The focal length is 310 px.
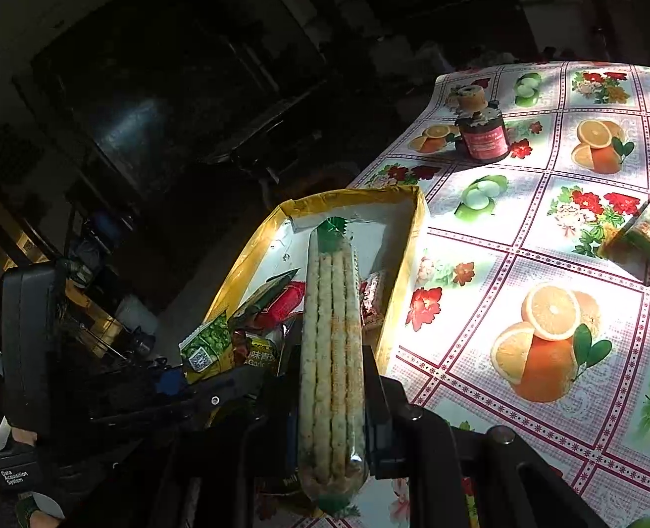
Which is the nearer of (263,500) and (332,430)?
(332,430)

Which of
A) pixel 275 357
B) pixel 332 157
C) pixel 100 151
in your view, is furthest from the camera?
pixel 100 151

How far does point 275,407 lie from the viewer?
0.079 m

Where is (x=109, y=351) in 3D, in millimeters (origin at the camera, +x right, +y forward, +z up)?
(-1925, 2141, -759)

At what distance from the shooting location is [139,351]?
6.918 feet

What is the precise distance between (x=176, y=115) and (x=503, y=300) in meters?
3.169

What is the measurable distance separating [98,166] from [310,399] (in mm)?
3121

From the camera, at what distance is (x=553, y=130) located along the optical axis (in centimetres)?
26.9

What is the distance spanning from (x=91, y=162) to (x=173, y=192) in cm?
93.9

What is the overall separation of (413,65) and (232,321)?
2.614 meters

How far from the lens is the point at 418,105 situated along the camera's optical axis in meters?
1.922

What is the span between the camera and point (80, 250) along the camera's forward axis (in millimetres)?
2044

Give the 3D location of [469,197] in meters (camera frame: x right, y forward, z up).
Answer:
(0.152, 0.293, 0.071)

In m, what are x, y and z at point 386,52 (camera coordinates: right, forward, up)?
(0.532, 2.179, 1.868)

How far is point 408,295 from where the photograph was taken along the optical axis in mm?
235

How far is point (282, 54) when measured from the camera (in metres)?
2.719

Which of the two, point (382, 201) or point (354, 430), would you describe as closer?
point (354, 430)

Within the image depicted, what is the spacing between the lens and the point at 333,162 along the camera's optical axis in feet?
5.014

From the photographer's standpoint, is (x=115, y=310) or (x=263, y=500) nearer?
(x=263, y=500)

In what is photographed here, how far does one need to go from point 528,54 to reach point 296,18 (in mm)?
2134

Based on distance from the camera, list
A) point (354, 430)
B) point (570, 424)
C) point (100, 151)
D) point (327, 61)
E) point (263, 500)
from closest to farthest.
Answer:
point (354, 430) → point (570, 424) → point (263, 500) → point (100, 151) → point (327, 61)

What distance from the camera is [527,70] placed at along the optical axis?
0.333m

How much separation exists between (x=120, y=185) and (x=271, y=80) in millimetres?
1935
